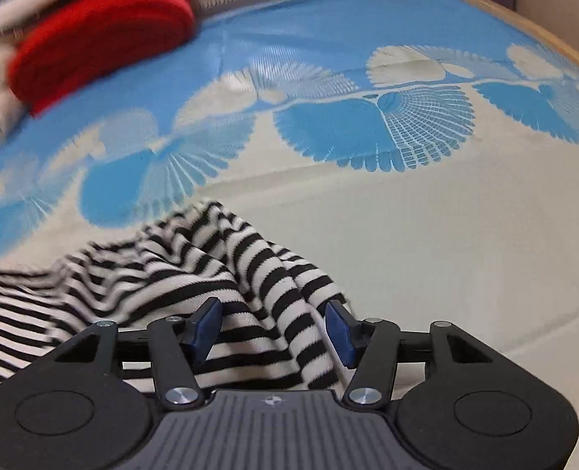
### How far is point [69, 110] from me, looking through this camera?
0.627m

### closer to camera: point [439, 2] or point [331, 213]?
point [331, 213]

### Compare the depth of point [515, 82] and point [108, 95]; which is closer to the camera?
point [515, 82]

### i need the depth for point [49, 193]
0.416m

### Give the depth of point [504, 42] relative to the camera.
0.475m

